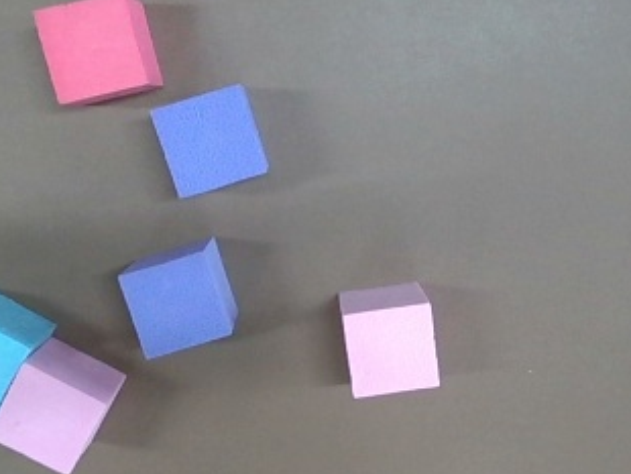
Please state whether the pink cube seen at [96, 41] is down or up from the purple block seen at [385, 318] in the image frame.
Up
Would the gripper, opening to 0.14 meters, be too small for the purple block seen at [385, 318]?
No
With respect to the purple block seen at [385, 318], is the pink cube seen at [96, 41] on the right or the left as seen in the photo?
Left
